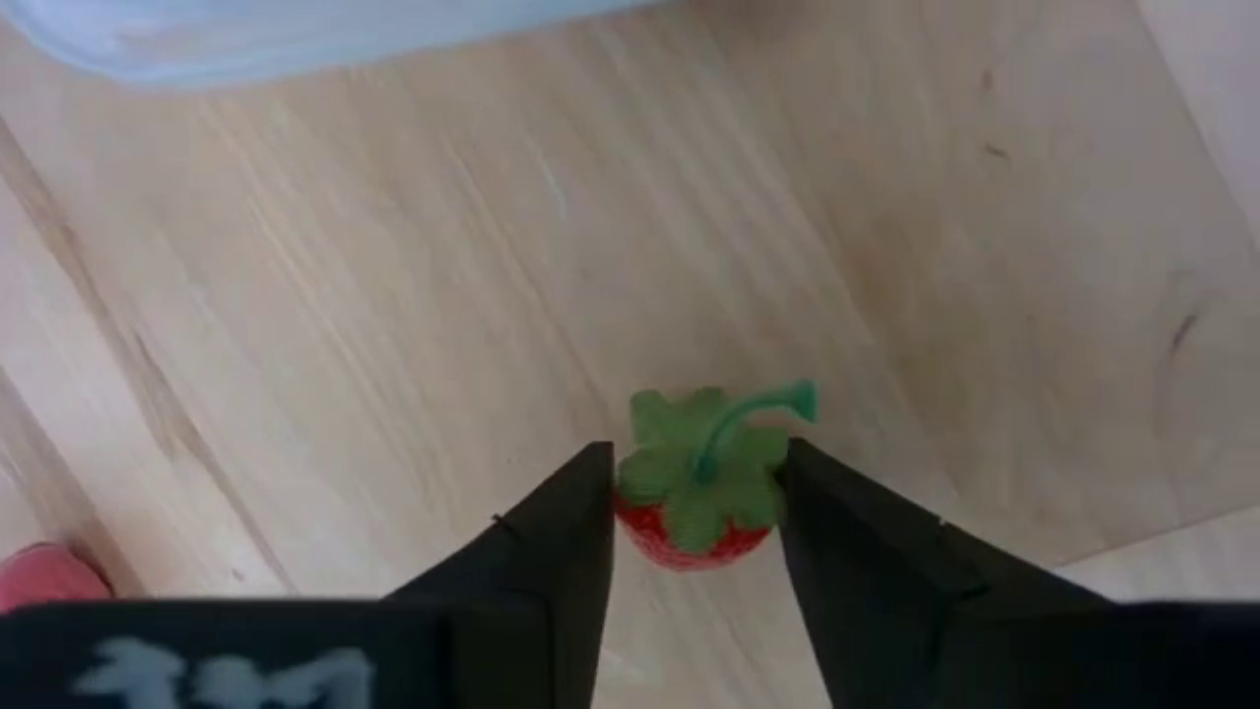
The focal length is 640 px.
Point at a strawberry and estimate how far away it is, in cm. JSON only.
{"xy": [697, 499], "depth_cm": 9.4}
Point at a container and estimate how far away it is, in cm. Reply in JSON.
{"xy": [160, 42], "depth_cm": 12.0}
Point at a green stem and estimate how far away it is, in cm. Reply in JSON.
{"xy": [794, 396], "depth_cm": 9.9}
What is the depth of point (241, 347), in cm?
13.2
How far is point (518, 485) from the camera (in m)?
0.121
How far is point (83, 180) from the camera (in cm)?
13.4
